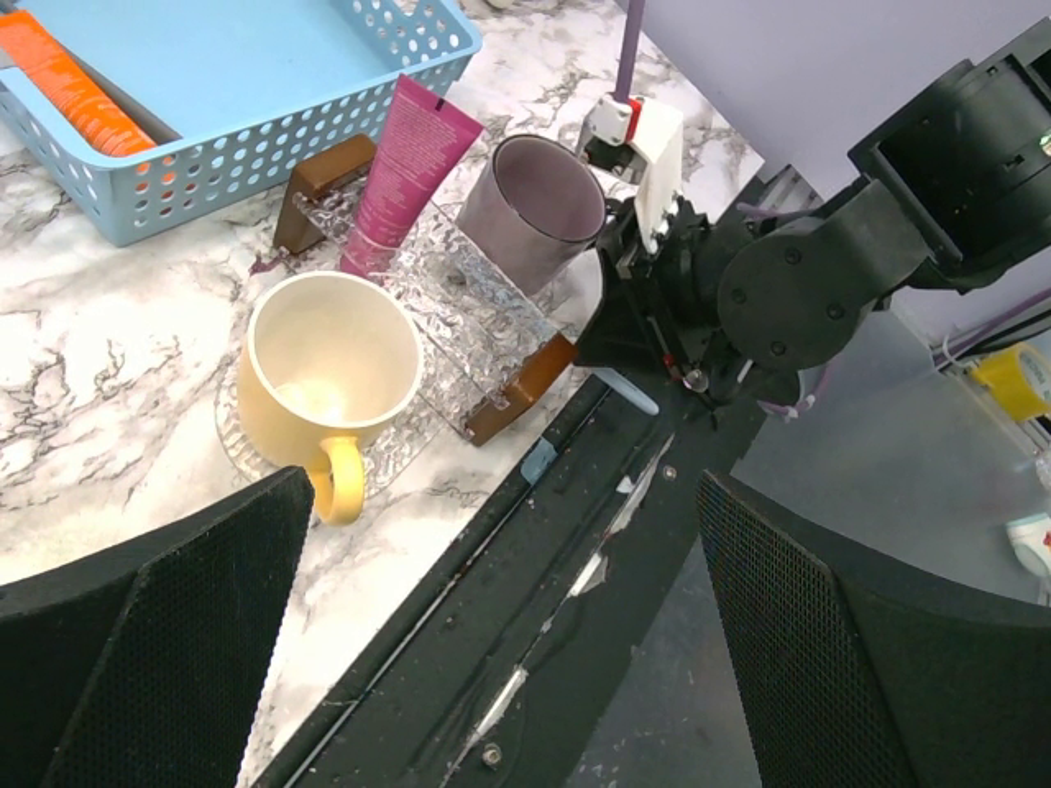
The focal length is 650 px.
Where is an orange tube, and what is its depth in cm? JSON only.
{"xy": [110, 132], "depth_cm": 36.4}
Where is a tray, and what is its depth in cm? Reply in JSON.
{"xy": [265, 82], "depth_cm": 46.3}
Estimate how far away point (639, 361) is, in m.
0.421
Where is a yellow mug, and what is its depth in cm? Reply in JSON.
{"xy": [330, 370], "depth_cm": 37.1}
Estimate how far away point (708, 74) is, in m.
0.773
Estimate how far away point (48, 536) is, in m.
0.303
